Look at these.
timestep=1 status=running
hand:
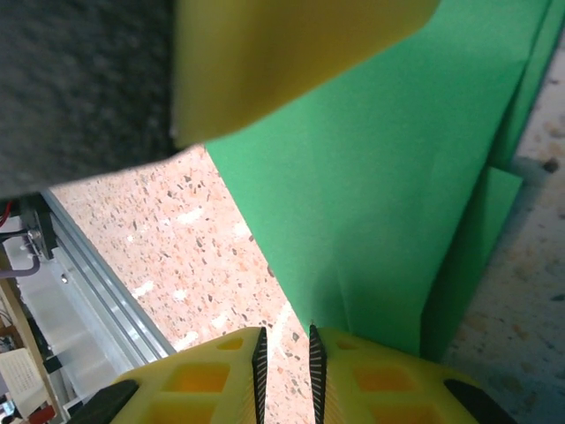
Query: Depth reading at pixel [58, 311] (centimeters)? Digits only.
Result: 44.9
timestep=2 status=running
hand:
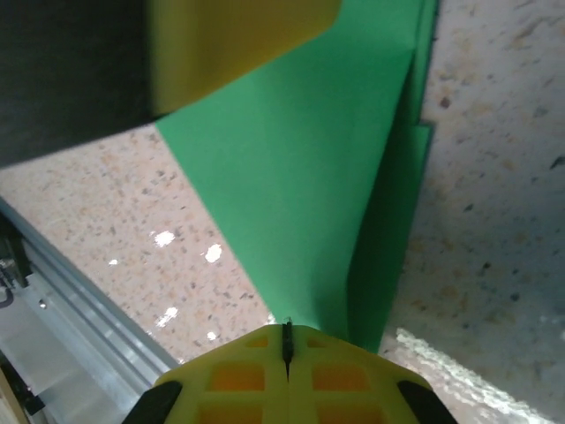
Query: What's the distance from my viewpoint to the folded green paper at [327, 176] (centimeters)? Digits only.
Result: 8.7
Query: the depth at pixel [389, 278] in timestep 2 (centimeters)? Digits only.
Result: 8.8
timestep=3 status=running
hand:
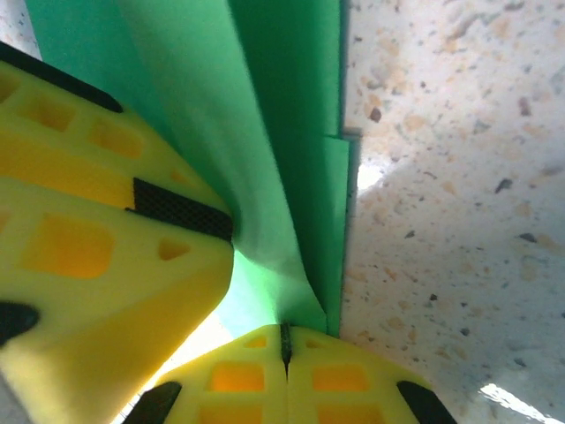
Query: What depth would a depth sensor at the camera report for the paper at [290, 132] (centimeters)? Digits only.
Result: 6.3
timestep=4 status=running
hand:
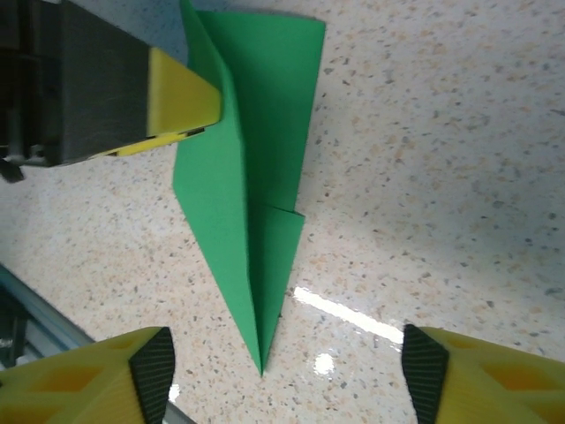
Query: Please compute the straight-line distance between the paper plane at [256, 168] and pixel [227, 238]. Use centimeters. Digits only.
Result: 4.3
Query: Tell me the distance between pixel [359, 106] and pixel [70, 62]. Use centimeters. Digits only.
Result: 12.1
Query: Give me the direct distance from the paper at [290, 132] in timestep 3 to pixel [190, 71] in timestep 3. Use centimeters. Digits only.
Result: 2.4
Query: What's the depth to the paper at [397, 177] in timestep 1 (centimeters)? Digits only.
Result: 6.6
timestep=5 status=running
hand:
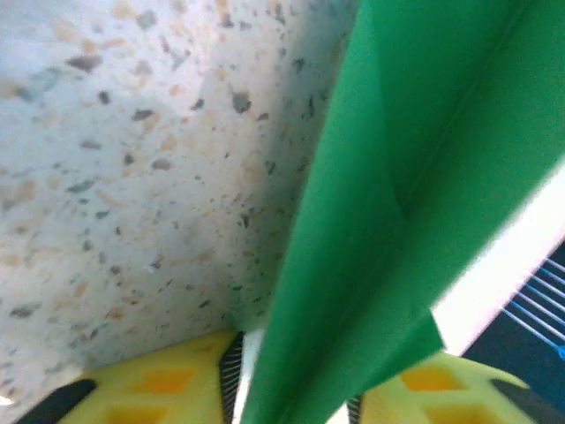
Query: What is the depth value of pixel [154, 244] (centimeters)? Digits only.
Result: 6.1
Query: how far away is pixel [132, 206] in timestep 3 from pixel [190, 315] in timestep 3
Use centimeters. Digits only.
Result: 2.4
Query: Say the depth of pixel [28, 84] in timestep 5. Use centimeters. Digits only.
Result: 3.8
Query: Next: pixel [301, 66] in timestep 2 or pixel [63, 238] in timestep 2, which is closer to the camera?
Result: pixel [301, 66] in timestep 2
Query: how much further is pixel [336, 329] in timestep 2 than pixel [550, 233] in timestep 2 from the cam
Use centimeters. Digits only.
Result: 3.9
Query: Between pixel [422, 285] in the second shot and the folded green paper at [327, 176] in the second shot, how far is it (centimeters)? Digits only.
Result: 3.6
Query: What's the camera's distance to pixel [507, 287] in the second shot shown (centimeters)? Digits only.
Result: 7.3
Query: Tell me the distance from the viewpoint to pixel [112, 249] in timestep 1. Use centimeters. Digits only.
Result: 21.3
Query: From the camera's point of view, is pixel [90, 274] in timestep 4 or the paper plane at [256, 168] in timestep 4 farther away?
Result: pixel [90, 274] in timestep 4
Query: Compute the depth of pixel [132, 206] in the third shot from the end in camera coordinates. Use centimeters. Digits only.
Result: 6.6
